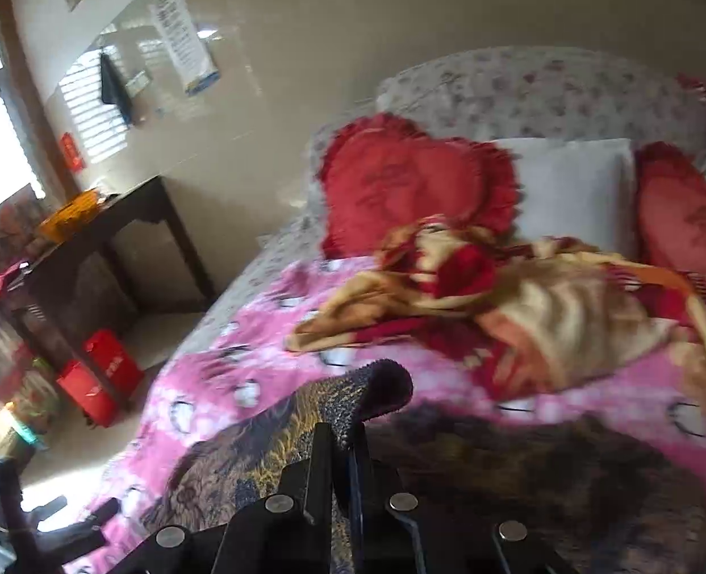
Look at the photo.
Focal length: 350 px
Q1. Which is nearer in depth, the surface at column 593, row 283 or the surface at column 569, row 198?
A1. Measured from the camera, the closer of the surface at column 593, row 283 and the surface at column 569, row 198 is the surface at column 593, row 283.

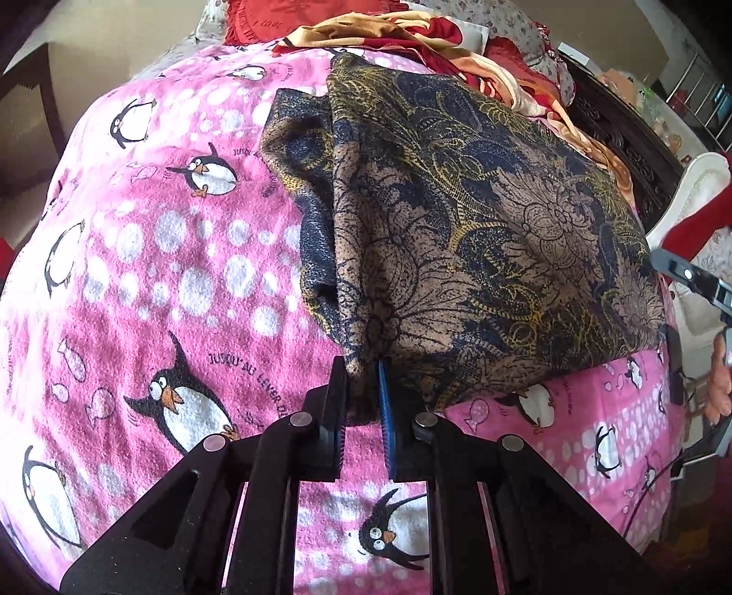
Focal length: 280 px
Q2. Which is nearer in depth, the surface at column 191, row 227 or the surface at column 507, row 110?
A2. Measured from the camera, the closer of the surface at column 191, row 227 and the surface at column 507, row 110 is the surface at column 191, row 227.

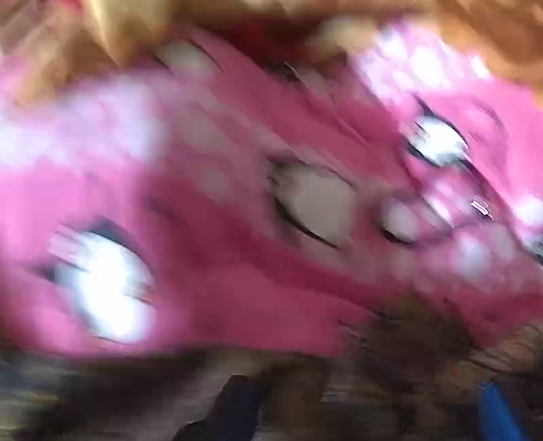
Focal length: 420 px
Q3. Which is nearer in depth, the surface at column 522, row 433 or the surface at column 77, row 370?
A3. Measured from the camera, the closer of the surface at column 522, row 433 and the surface at column 77, row 370 is the surface at column 522, row 433.

